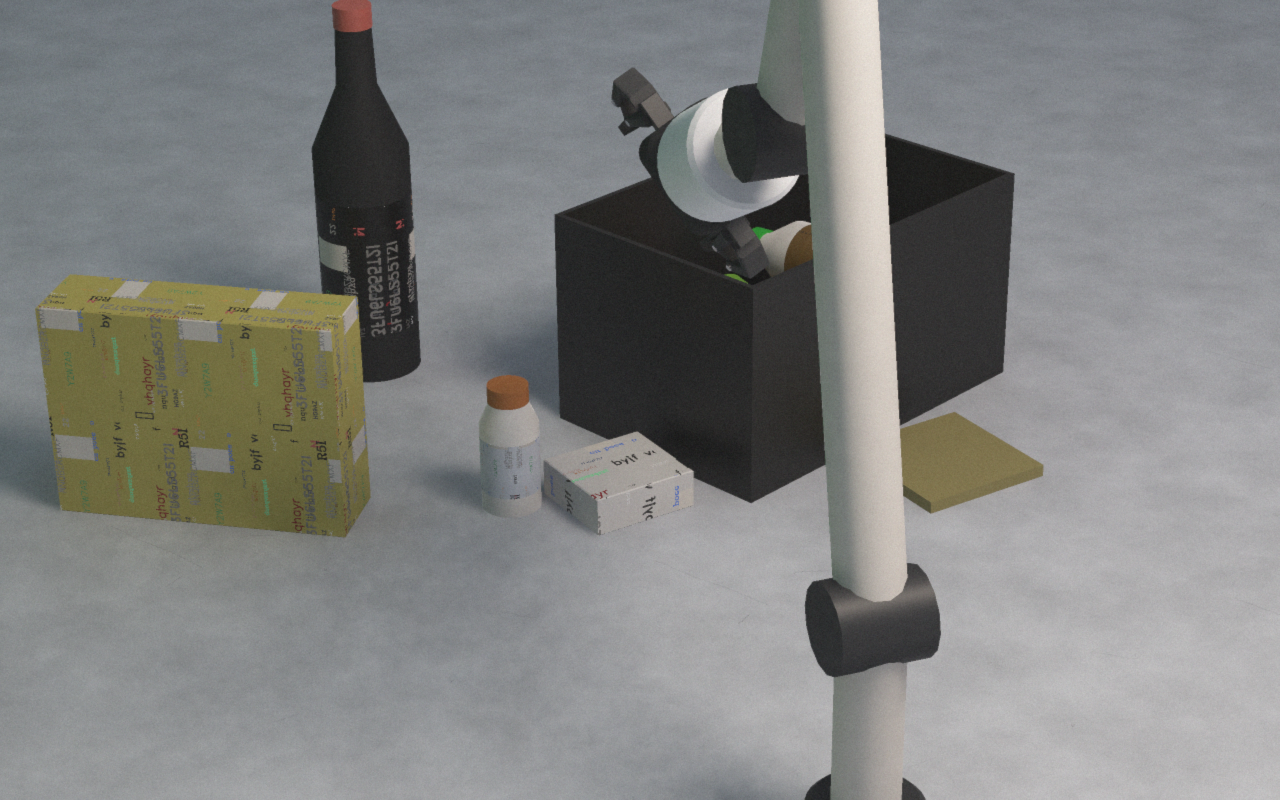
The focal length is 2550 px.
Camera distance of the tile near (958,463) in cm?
188 cm.

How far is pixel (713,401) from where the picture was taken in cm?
184 cm.

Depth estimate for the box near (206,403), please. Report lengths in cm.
179 cm.

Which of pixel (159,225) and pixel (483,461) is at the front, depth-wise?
Pixel (483,461).

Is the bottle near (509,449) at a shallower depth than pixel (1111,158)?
Yep.

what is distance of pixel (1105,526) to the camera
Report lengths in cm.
182 cm.

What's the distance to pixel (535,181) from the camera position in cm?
242 cm.

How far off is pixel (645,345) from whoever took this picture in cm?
188 cm.

